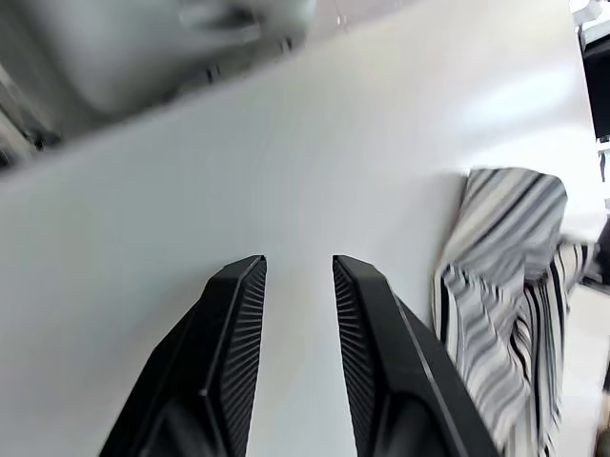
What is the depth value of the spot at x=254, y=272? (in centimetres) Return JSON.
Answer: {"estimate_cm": 8.1}
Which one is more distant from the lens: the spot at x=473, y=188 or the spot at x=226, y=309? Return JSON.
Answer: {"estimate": "spot at x=473, y=188"}
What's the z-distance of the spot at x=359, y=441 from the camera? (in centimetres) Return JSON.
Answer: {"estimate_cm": 6.5}
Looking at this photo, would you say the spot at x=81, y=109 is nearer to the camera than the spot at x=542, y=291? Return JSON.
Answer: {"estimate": true}
